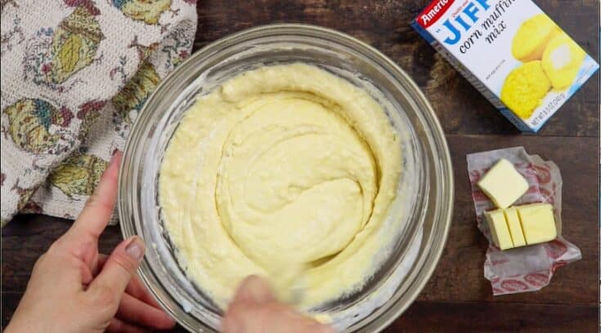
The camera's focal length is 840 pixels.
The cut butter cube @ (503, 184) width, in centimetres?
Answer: 3.5 cm
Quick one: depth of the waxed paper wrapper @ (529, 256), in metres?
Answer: 0.774 m
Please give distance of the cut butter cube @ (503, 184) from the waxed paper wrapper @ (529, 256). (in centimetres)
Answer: 7.2 cm
